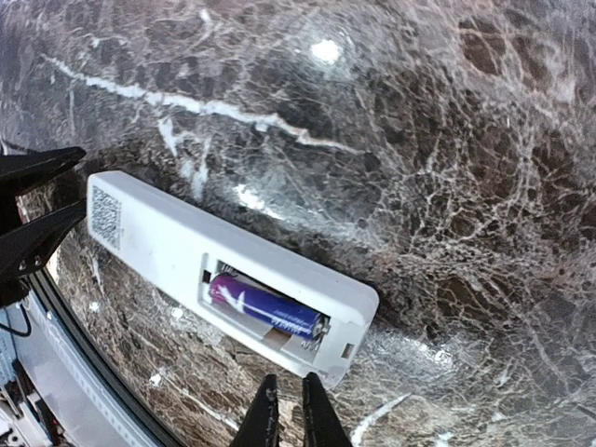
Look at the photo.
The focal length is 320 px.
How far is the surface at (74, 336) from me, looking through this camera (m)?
about 0.251m

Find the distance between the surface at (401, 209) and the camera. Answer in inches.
about 3.9in

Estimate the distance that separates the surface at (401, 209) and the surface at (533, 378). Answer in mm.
about 84mm

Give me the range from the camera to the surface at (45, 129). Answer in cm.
about 20.0cm

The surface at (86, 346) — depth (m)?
about 0.243m

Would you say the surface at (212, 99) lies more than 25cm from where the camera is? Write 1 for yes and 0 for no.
0

